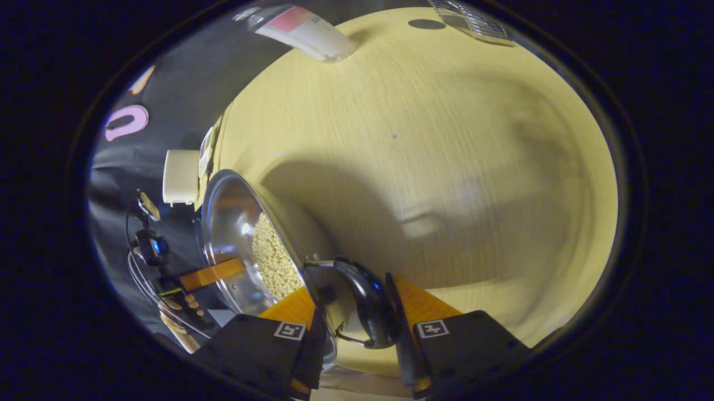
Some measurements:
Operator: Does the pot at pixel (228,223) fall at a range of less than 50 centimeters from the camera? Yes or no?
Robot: yes
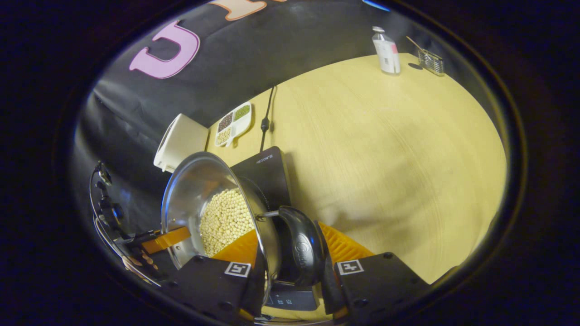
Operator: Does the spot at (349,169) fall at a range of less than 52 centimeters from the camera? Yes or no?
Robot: yes
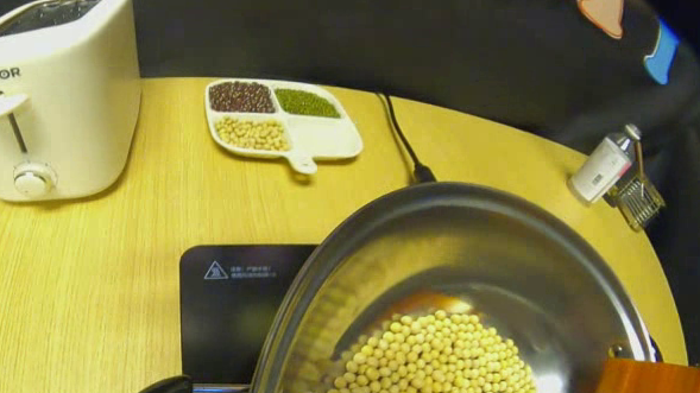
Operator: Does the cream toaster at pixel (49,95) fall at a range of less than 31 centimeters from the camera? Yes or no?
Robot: yes
